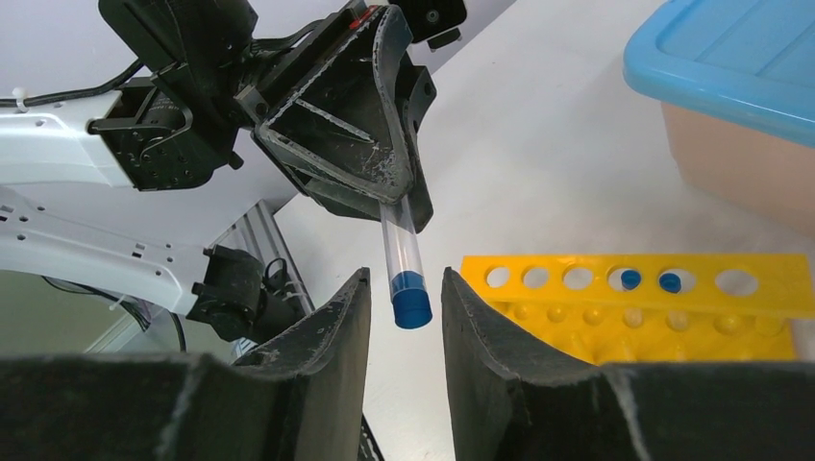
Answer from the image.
Q1. Suppose the blue lid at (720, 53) leans over sideways onto the blue-capped tube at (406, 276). Which side of the blue lid should be propped, right or left, camera's view?
A1. Left

Q2. In a mirror-image copy of this photo, is the blue-capped tube to the right or left of the blue lid?
A2. Right

Q3. Of the blue lid and the blue-capped tube, is the blue lid the one that isn't nearer the camera?
A3. Yes

